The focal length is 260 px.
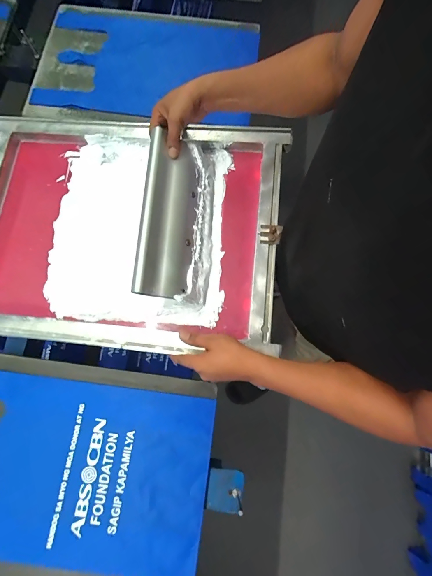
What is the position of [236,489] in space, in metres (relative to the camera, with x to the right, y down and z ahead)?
(0.041, 0.404, 0.530)

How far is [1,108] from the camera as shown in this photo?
78.5 centimetres

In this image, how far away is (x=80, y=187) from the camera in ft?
1.91

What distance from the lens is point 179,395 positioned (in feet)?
1.84

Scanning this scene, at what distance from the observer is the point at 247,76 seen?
1.436 feet

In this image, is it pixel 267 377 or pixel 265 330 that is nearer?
pixel 267 377

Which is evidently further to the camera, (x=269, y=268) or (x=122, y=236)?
(x=122, y=236)

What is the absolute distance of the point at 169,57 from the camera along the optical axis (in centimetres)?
73.8

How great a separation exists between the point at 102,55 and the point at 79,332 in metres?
0.76

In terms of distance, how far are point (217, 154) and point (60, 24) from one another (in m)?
0.65

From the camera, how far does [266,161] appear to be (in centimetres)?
53.4

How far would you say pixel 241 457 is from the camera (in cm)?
141.1

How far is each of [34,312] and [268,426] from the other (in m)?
1.37

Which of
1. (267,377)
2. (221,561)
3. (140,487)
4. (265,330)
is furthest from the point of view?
(221,561)

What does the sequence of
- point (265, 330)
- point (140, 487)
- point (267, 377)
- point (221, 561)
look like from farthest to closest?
point (221, 561), point (140, 487), point (265, 330), point (267, 377)

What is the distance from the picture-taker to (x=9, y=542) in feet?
1.61

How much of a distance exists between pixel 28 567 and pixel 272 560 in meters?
1.27

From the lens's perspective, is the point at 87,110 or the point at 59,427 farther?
the point at 87,110

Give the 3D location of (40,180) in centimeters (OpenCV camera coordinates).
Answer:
(-38.0, -23.4, 57.4)

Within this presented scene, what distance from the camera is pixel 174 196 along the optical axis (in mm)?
467

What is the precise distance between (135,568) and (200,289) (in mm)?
527

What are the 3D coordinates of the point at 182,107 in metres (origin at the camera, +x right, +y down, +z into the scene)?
(-0.057, -0.303, 0.443)

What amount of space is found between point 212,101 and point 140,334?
429mm
